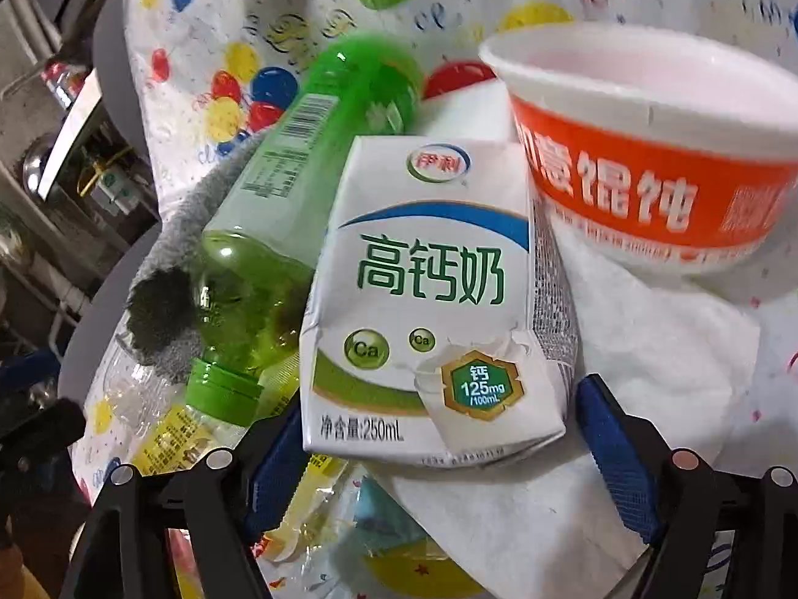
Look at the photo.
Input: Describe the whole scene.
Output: A two-fingered gripper is reaching over a cluttered surface with a balloon-patterned cover. A white carton lies between its fingers, with a green plastic bottle to the left and a white and orange-red bowl to the right. White paper and plastic wrappers lie underneath and around them, and a dim, cluttered area can be seen on the far left.
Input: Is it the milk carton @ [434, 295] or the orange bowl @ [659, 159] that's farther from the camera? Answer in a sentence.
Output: My answer is the milk carton.
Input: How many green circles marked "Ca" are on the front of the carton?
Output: There are two green circles marked "Ca".
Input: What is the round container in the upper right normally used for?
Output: Holding food
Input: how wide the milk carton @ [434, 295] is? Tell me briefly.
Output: Maybe 3.0 inches.
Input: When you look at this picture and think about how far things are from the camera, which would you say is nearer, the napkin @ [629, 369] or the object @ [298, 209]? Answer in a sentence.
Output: The napkin is the nearer one.
